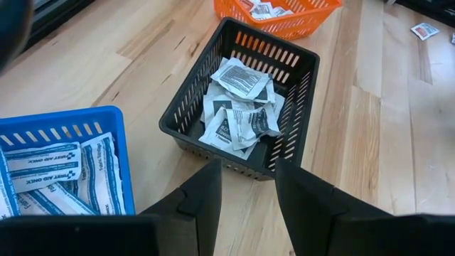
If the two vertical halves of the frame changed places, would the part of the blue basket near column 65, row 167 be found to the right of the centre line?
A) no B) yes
B) yes
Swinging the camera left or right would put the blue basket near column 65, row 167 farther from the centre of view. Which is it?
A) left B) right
B) right
